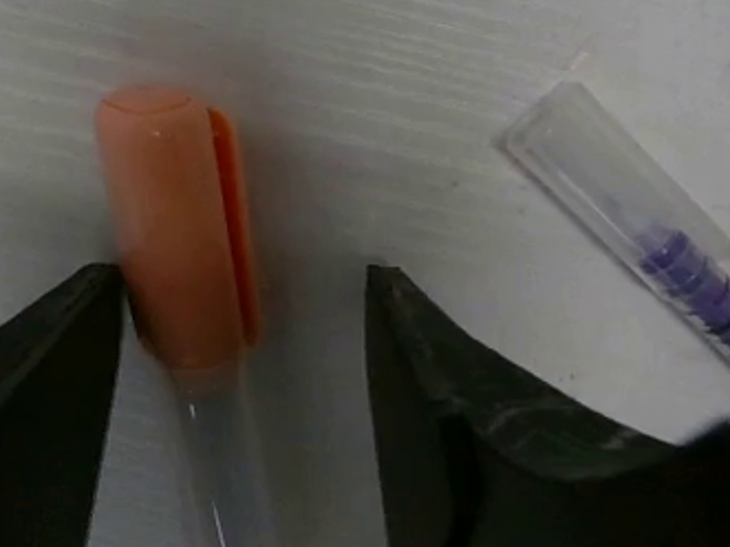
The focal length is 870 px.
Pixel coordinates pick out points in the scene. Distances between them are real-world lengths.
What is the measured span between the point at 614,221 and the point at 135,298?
81 mm

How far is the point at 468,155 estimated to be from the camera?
14.4 centimetres

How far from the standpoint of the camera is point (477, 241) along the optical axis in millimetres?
150

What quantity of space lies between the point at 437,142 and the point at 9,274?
0.249 ft

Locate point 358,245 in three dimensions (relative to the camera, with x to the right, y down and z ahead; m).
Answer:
(-0.001, -0.005, 0.149)

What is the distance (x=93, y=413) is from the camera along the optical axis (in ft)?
0.411

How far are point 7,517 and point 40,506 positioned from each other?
0.037 feet

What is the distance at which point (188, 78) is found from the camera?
13.3 centimetres

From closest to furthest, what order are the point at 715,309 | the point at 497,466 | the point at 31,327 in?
1. the point at 497,466
2. the point at 31,327
3. the point at 715,309

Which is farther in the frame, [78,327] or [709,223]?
[709,223]

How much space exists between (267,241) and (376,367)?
0.030 meters

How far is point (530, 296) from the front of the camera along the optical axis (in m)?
0.156

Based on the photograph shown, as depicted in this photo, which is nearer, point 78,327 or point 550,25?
point 78,327

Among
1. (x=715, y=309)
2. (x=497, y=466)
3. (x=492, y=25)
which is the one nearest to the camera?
(x=497, y=466)

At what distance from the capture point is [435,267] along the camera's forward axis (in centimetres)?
15.2

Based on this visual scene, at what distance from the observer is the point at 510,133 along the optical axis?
5.62 inches

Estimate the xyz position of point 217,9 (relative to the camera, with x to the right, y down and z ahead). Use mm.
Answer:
(-23, -41, 129)

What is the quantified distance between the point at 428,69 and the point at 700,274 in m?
0.059

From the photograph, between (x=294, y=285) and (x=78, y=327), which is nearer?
(x=78, y=327)

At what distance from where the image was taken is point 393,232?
0.148 meters

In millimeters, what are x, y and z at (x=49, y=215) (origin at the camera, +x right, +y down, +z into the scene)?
(-53, -10, 140)

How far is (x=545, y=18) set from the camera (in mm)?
136

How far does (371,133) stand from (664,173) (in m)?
0.050
